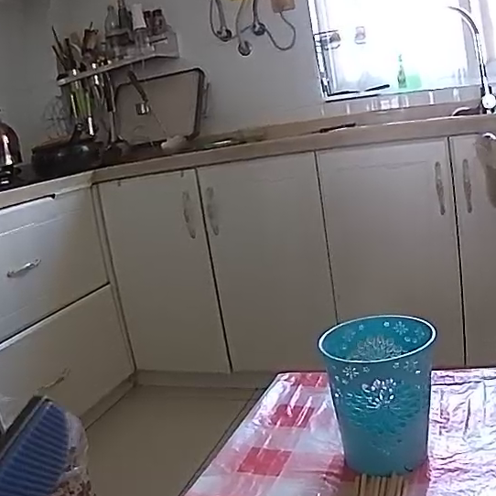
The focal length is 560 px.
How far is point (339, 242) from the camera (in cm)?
162.5
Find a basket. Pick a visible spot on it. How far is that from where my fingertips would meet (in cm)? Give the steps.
Where the fingertips would meet: at (302, 399), depth ≈ 12.9 cm
Basket: at (396, 430), depth ≈ 59.3 cm
Forward = object depth - fingertip depth = 59.3 - 12.9 = 46.4 cm
Right of the fingertips ≈ 10.9 cm
Down from the fingertips ≈ 17.0 cm
Straight-line distance = sqrt(forward^2 + right^2 + down^2) = sqrt(46.4^2 + 10.9^2 + 17.0^2) = 50.6 cm
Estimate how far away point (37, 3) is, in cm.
215.0
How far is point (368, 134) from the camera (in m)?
1.528
